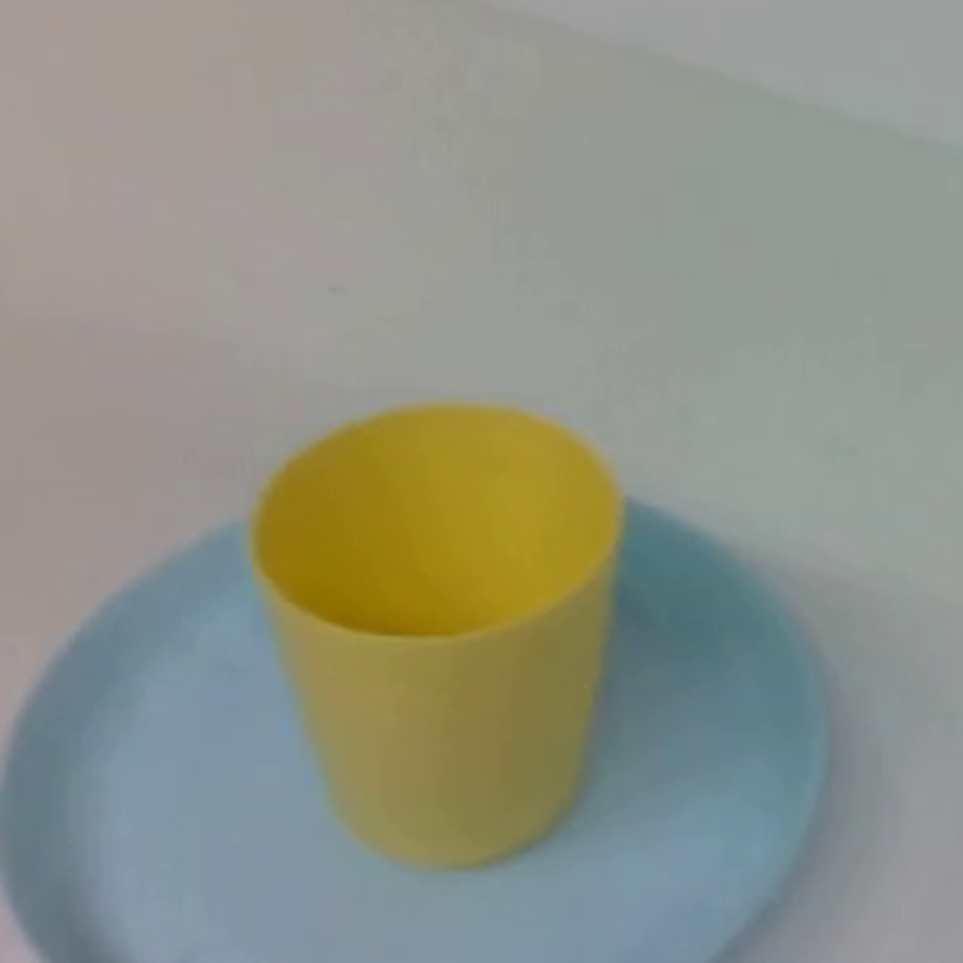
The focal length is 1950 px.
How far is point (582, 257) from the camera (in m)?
0.624
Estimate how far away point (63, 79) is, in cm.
69.8
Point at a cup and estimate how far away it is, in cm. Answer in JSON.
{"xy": [436, 549], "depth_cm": 44.6}
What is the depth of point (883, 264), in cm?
62.2
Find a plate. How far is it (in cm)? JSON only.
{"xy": [183, 880], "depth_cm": 43.2}
